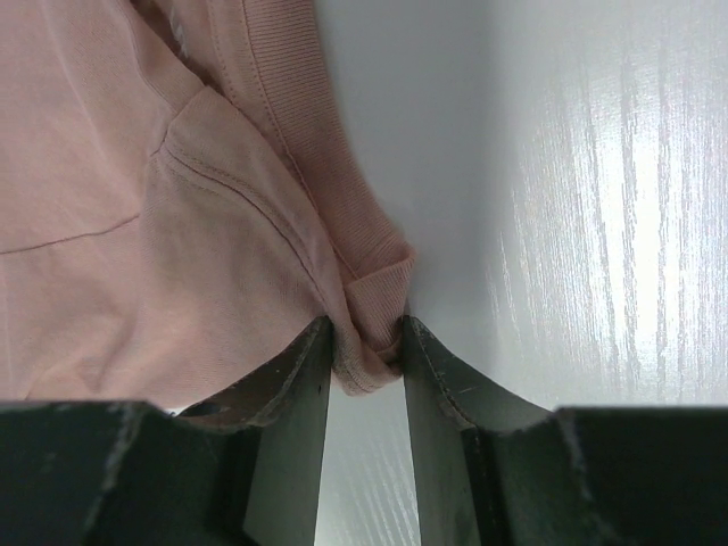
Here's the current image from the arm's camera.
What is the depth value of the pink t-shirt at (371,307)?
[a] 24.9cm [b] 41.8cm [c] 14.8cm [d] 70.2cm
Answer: [c]
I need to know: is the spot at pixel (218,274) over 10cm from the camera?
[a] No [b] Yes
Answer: [b]
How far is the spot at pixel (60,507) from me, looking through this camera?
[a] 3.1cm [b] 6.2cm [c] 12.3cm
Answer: [a]
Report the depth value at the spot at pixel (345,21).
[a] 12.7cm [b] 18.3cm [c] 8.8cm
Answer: [a]
